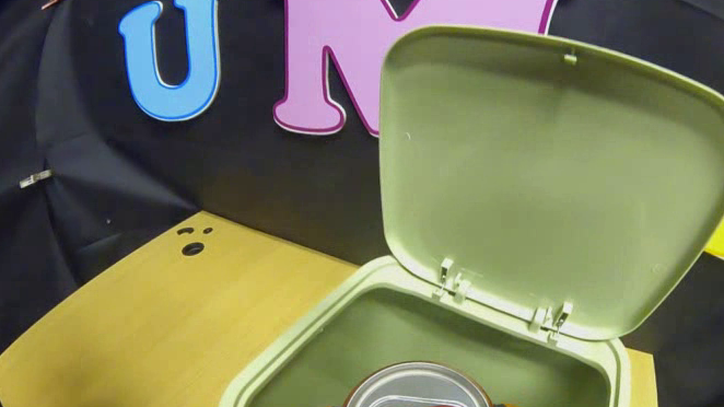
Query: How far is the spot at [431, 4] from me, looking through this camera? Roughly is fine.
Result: The distance from the camera to the spot at [431, 4] is 31 cm.
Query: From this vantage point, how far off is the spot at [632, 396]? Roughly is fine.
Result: The z-distance from the camera to the spot at [632, 396] is 34 cm.
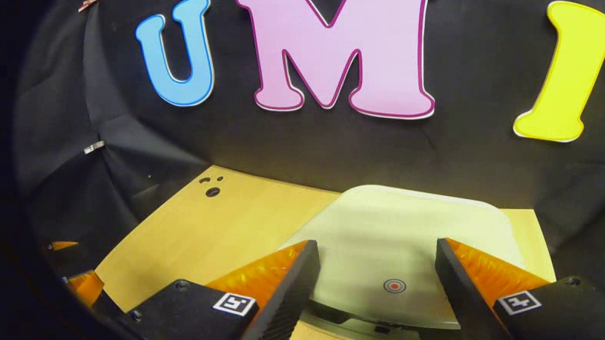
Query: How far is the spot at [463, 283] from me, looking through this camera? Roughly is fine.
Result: The distance from the camera to the spot at [463, 283] is 9 cm.
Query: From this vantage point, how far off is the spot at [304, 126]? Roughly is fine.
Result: The z-distance from the camera to the spot at [304, 126] is 53 cm.
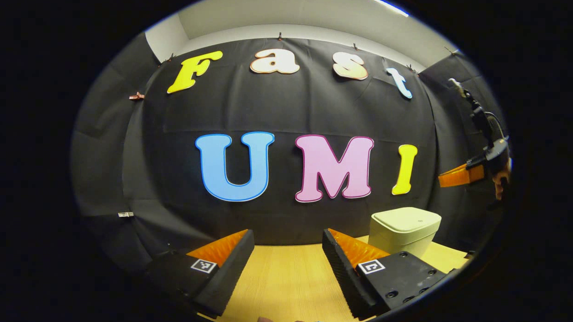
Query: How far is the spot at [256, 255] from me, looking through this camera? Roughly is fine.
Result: The distance from the camera to the spot at [256, 255] is 53 cm.
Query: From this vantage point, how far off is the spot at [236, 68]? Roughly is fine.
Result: The z-distance from the camera to the spot at [236, 68] is 50 cm.
